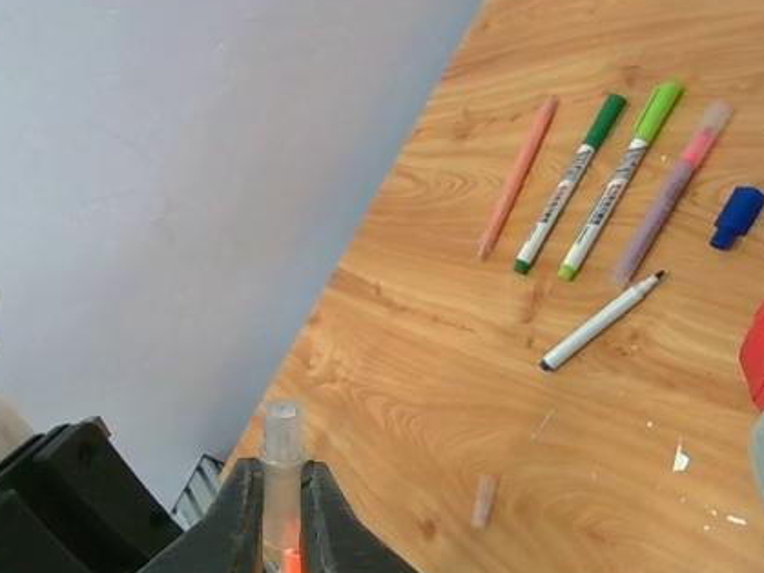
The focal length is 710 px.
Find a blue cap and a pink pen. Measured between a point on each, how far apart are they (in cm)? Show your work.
Blue cap: at (735, 221), depth ≈ 36.7 cm
Pink pen: at (719, 112), depth ≈ 41.1 cm
Offset in the image plane ≈ 7.6 cm
Depth offset = 41.1 − 36.7 = 4.4 cm
Straight-line distance = √(offset in the image plane² + depth offset²) = √(7.6² + 4.4²) = 8.8 cm
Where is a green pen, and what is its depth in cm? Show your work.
Position in the image: (666, 93)
Opposite edges: (564, 278), (672, 83)
Span in the image = √((672 − 564)² + (278 − 83)²) = 223 px
Physical span ≈ 14.1 cm
Depth = focal length × physical span / span in the image = 710 × 14.1 / 223 = 44.9 cm
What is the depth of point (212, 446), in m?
0.846
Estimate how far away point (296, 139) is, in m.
0.779
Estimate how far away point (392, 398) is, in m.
0.577
